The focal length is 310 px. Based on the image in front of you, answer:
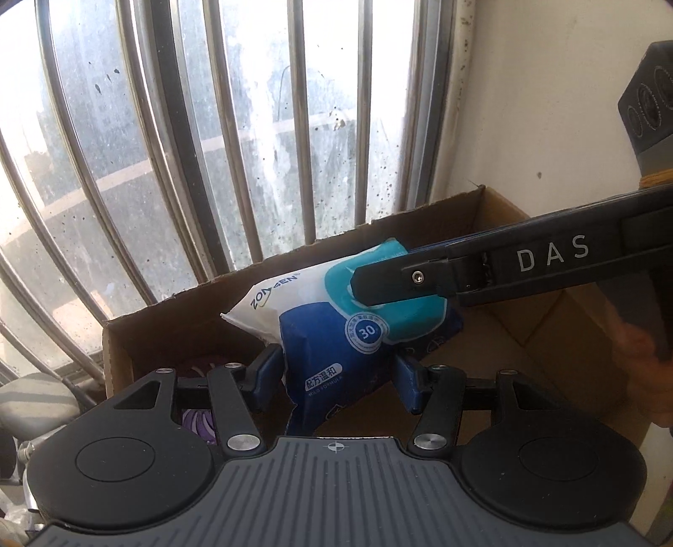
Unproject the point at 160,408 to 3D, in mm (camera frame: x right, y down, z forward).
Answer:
(-47, 35, 68)

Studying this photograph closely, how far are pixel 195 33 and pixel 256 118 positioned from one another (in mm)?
212

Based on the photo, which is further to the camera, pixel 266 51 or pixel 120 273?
pixel 120 273

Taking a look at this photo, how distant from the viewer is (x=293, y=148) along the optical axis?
2.013ft

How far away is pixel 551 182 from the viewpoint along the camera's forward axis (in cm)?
57.6

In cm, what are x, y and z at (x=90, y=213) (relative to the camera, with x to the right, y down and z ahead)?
(-44.7, -11.1, 42.5)

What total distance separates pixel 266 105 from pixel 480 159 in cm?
53.7

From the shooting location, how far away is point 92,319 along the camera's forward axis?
1.743 ft

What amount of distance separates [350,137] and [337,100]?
3.74 inches

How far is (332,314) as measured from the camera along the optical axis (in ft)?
0.424

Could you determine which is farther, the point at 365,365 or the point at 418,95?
the point at 418,95

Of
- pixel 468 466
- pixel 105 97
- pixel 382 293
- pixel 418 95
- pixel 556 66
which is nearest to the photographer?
pixel 468 466

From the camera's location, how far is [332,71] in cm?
51.6

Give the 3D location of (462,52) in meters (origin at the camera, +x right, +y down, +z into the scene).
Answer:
(0.268, -0.498, 0.543)

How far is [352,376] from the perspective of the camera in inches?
4.87

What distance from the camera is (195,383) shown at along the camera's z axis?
0.088 metres

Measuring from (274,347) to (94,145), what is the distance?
504 millimetres

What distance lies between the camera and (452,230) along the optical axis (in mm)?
279

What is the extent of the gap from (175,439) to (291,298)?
83 millimetres

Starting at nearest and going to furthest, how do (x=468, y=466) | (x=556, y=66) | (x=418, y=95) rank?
(x=468, y=466) → (x=556, y=66) → (x=418, y=95)

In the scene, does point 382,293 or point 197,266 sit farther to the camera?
point 197,266

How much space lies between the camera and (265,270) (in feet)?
0.664

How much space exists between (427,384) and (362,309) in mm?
44
